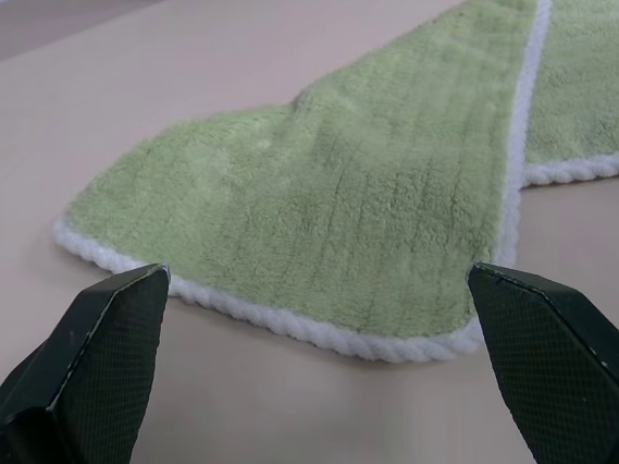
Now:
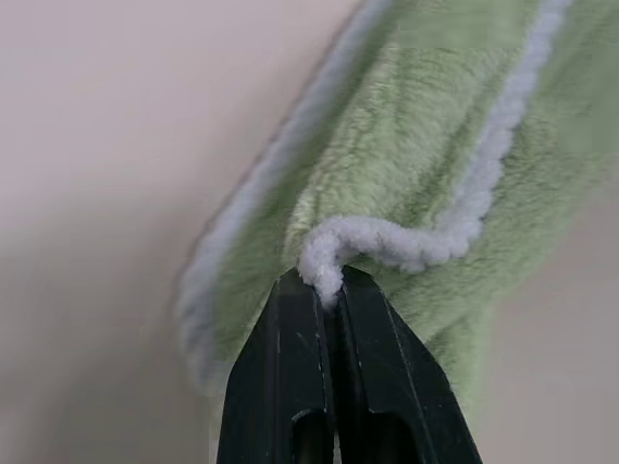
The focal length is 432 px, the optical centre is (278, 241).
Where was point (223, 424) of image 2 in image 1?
on the gripper
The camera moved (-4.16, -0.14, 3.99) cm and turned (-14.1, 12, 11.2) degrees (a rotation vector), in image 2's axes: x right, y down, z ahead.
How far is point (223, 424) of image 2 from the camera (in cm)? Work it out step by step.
Match in image 1: it moves with the camera, so can't triangulate
Depth ≈ 5.8 cm
